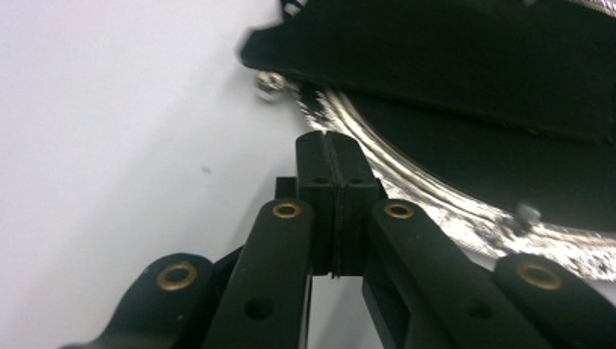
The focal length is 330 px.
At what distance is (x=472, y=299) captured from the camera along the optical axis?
50 millimetres

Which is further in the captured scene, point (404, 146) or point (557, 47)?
point (557, 47)

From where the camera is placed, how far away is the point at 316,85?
0.115 metres

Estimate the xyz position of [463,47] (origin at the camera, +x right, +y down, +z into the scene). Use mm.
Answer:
(59, -48, 125)

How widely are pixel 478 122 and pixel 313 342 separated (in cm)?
9.0

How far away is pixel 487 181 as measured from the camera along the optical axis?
0.339 feet

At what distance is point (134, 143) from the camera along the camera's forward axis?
0.414 ft

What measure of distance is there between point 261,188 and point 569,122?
108 millimetres

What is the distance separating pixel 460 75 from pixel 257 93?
77 millimetres

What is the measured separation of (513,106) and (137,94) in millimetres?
143

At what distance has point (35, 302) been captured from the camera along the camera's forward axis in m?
0.104

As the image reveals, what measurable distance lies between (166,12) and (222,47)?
0.035m

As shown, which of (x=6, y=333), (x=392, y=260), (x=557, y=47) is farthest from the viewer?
(x=557, y=47)

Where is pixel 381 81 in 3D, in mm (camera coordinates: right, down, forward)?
(25, -32, 112)

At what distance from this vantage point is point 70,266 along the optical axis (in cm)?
10.8

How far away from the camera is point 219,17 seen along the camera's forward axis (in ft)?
0.495

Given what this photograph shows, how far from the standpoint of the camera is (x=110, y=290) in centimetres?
10.5

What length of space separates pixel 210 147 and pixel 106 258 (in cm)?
5.2

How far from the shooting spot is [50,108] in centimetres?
13.2

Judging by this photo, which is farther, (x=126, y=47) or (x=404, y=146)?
(x=126, y=47)

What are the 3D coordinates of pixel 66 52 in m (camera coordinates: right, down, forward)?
(-0.107, -0.054, 0.143)

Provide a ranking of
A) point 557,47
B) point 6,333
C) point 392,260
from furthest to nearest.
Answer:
point 557,47 → point 6,333 → point 392,260

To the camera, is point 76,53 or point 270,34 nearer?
point 270,34
